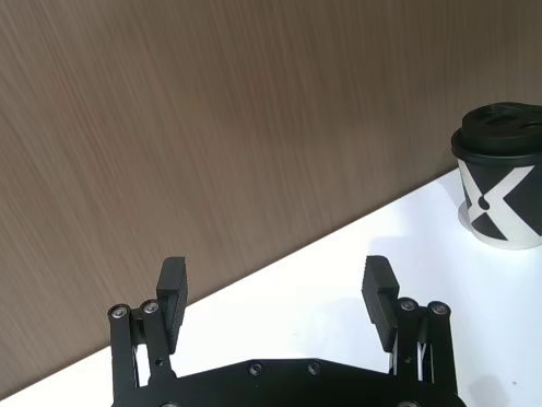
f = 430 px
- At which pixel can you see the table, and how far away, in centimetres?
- [278, 285], 41.3 centimeters
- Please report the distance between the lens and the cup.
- Roughly 33.4 centimeters.
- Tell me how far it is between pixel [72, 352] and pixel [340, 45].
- Around 37.4 centimeters, point to point.
